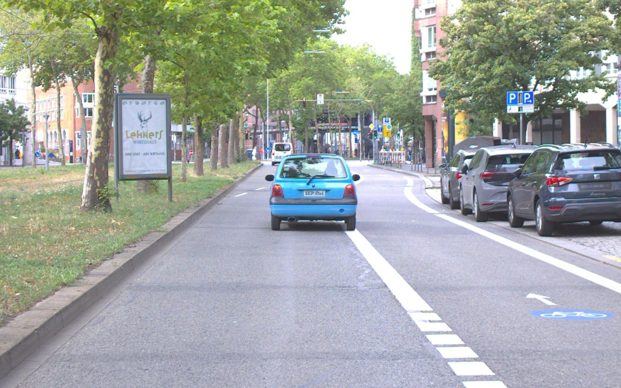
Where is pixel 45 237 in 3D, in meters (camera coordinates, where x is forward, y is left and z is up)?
(18.38, 3.69, -0.60)

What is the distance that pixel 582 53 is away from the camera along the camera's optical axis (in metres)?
46.7

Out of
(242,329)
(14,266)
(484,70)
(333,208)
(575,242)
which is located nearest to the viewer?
(242,329)

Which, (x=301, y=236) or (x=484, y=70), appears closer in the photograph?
(x=301, y=236)

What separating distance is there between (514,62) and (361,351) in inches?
1530

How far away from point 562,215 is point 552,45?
27.5 metres

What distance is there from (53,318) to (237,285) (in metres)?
4.19

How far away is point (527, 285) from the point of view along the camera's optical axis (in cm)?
1467

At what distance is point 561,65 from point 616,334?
3666 centimetres

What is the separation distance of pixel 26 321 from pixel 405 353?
9.61 ft

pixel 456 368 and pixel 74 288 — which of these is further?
pixel 74 288

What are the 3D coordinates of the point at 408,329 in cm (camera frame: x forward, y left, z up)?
(1101, -82, -112)

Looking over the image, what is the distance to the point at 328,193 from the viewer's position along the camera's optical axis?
2303 cm

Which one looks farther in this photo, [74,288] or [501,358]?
[74,288]

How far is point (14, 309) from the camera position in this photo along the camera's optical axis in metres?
10.6

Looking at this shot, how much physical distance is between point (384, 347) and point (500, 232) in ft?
45.6

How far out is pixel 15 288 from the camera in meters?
12.1

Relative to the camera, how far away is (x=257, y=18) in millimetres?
44917

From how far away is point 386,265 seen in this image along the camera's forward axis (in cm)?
1708

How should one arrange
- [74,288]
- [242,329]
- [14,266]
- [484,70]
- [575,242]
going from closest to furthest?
[242,329] < [74,288] < [14,266] < [575,242] < [484,70]

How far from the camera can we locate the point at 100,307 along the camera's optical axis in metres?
12.2

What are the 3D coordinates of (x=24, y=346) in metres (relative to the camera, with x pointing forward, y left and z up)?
(9.02, 1.96, -1.04)

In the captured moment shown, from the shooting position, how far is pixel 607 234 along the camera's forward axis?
2241 centimetres
